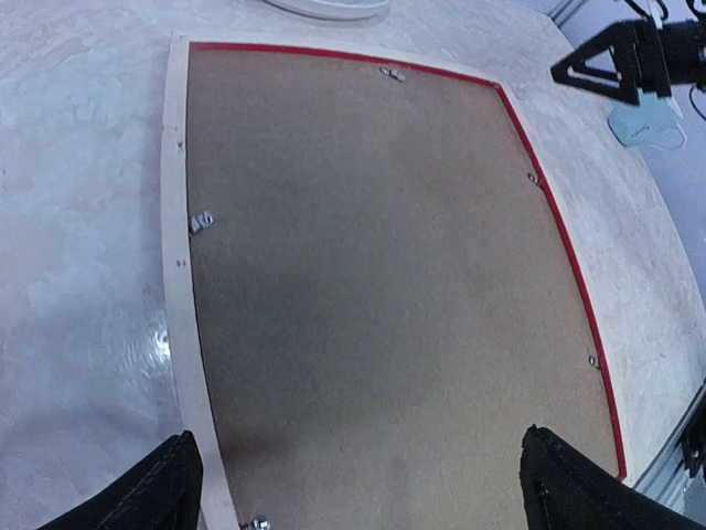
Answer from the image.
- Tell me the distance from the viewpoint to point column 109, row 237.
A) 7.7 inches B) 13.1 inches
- A
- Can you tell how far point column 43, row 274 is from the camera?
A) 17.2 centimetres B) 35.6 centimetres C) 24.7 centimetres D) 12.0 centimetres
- A
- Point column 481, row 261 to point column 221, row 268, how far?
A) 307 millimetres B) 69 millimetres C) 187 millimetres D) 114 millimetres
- C
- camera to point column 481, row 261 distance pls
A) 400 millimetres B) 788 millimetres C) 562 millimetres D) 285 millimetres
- D
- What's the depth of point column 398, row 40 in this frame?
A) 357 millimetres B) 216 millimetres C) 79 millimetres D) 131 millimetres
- A
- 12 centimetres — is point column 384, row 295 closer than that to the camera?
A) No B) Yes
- A
